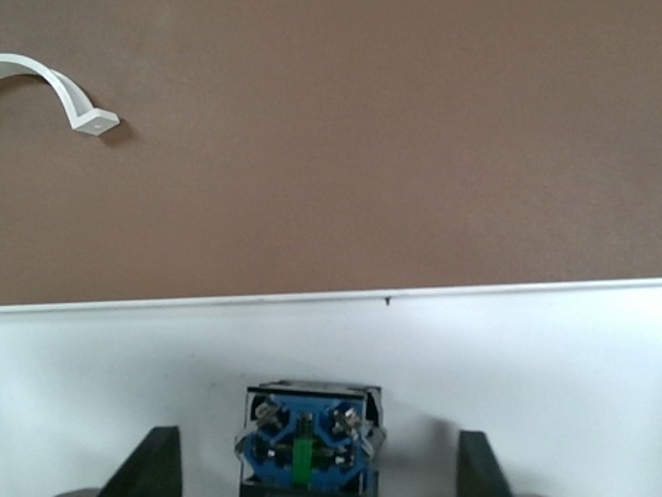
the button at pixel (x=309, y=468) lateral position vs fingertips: 0.3 centimeters left
